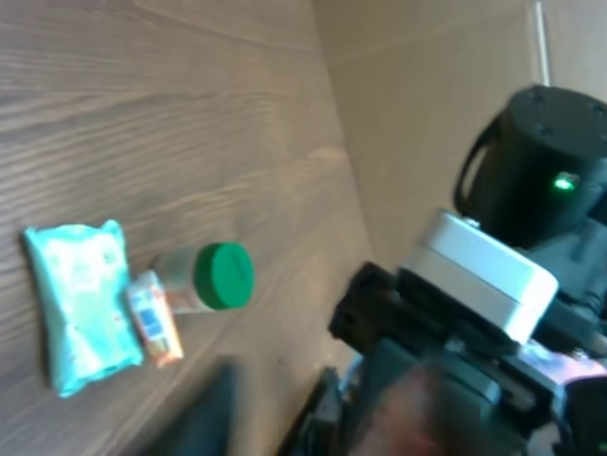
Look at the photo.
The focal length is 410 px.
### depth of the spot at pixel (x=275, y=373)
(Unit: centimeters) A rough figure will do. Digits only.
59

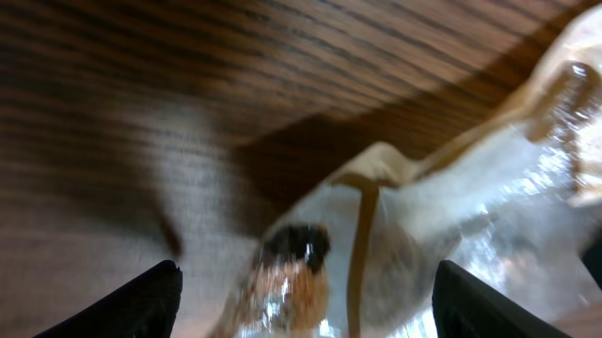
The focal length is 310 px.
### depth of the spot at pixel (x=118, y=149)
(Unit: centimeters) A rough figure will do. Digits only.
7

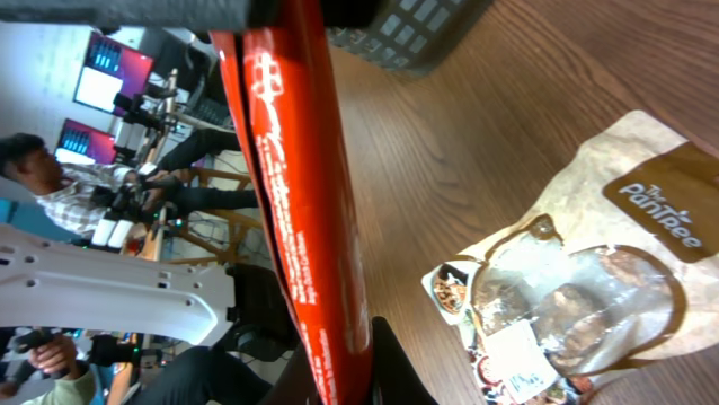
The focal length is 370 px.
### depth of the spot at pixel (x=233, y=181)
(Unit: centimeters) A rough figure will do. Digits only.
233

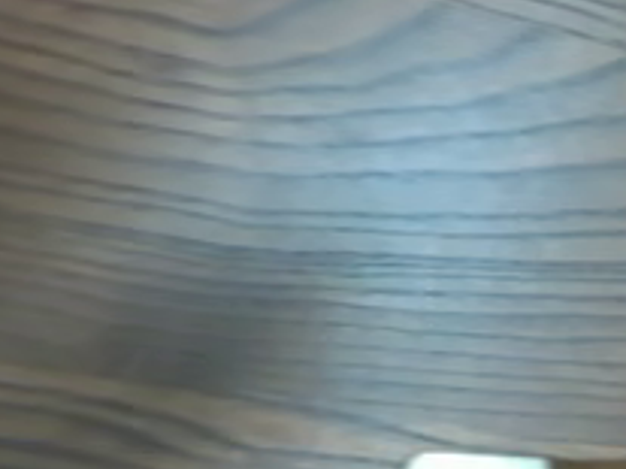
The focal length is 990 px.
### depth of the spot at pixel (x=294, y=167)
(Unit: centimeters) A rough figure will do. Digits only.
28

